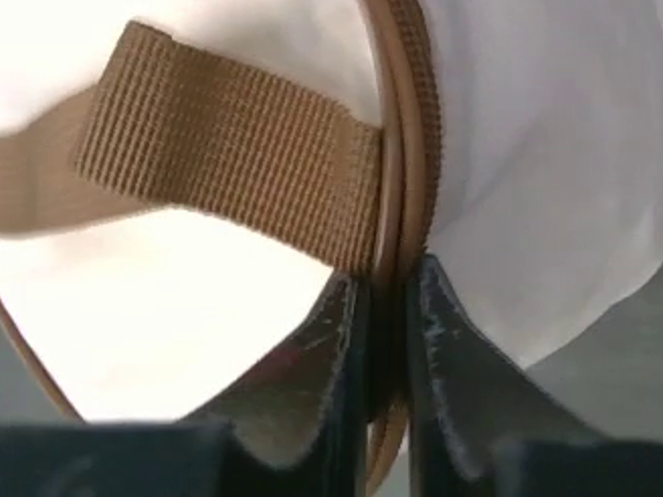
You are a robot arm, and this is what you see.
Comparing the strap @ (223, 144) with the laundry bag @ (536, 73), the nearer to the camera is the strap.
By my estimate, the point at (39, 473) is 3.5 cm from the camera.
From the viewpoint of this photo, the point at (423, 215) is 13.0 cm away.
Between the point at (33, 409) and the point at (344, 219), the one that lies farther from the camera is the point at (33, 409).
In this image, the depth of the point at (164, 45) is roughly 13.1 cm.
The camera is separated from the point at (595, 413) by 30.8 cm.
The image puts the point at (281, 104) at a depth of 13.4 cm.
